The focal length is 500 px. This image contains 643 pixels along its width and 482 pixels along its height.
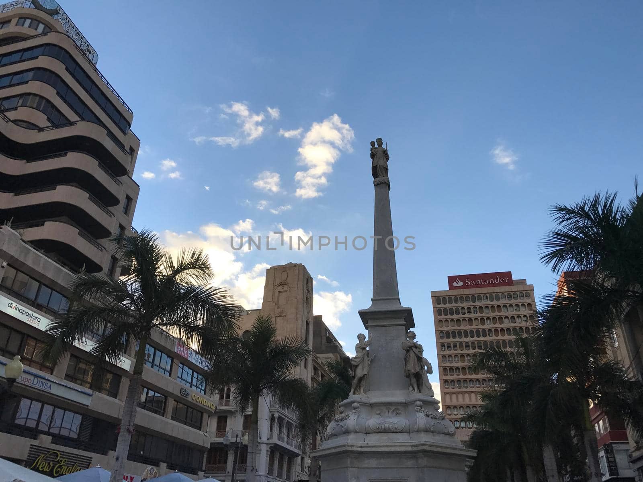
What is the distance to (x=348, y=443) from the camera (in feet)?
44.0

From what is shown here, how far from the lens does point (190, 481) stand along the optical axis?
19531 millimetres

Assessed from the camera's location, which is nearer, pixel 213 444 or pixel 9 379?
pixel 9 379

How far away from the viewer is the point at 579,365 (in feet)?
42.6

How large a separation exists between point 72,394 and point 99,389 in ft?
45.4

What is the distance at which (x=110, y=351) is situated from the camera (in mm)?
16312

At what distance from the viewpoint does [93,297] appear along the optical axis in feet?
56.0

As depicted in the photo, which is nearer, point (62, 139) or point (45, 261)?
point (45, 261)

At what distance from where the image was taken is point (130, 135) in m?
47.2

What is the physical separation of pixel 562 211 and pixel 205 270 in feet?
36.8

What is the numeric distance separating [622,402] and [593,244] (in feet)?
31.3

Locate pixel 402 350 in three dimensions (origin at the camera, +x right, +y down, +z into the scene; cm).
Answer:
(253, 341, 1570)

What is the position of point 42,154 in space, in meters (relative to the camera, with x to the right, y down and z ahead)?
(-21.46, -6.66, 38.78)

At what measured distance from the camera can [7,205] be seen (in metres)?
34.9

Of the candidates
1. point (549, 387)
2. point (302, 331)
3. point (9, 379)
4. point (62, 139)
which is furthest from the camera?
point (302, 331)

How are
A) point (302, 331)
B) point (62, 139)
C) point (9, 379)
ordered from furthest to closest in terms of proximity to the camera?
point (302, 331) > point (62, 139) > point (9, 379)

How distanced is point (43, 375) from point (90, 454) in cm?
656

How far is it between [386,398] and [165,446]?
29565 millimetres

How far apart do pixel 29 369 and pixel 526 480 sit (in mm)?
39351

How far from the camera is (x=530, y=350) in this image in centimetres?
2609

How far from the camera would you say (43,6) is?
52312mm

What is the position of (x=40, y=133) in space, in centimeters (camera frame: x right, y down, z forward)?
(-2070, -790, 3719)

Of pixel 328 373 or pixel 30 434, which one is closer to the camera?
pixel 30 434
